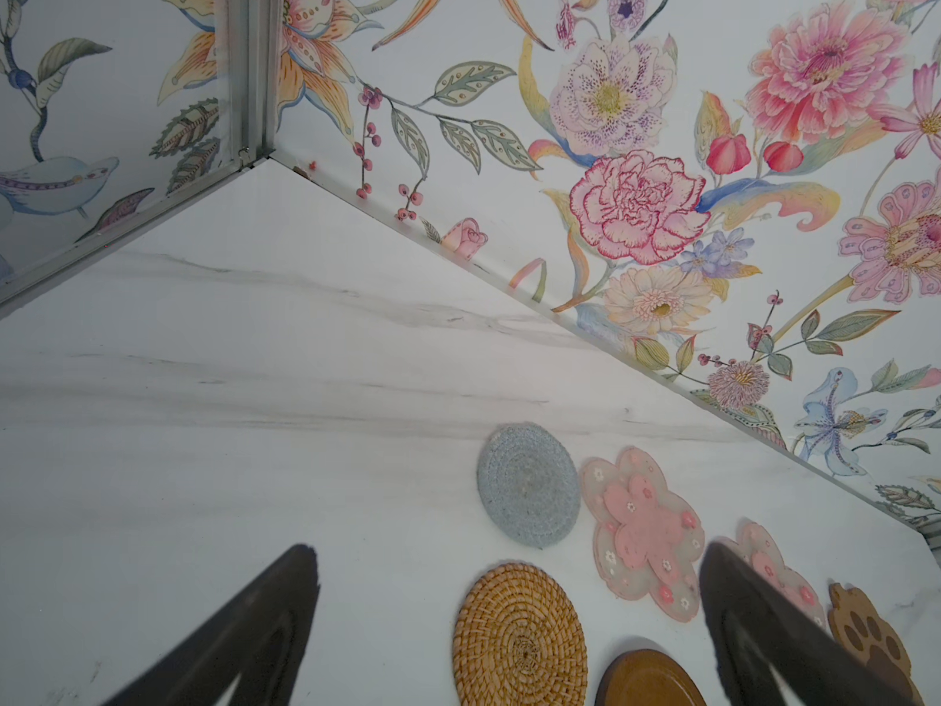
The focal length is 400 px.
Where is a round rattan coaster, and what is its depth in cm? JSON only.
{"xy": [516, 640], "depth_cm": 28.6}
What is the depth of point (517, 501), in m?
0.347
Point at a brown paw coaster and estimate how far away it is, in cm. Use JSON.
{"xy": [861, 630], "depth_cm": 45.0}
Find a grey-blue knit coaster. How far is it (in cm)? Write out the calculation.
Position in the image: (528, 474)
Opposite edges: (487, 442), (571, 527)
Apparent size = √((571 - 487)² + (527 - 442)²) = 120 px
Actual size ≈ 10.4 cm
Depth = focal length × actual size / apparent size = 400 × 10.4 / 120 = 34.7 cm
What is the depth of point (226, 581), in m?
0.236
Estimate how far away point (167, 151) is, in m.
0.404
